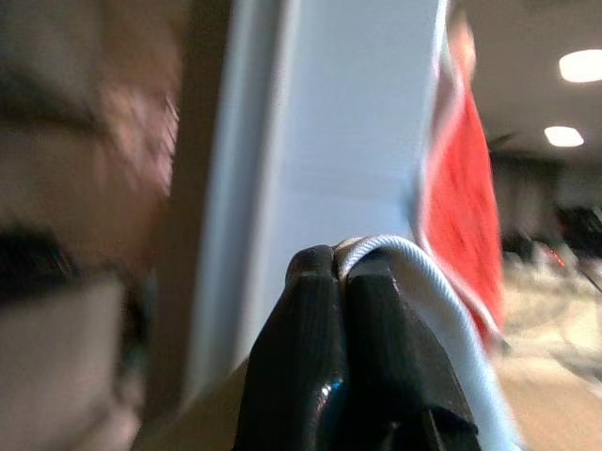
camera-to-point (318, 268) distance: 3.1 in.
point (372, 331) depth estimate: 2.5 in.
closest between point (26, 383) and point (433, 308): Point (433, 308).
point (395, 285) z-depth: 2.9 in.
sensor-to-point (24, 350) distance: 32.6 in.
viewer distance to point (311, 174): 14.6 in.
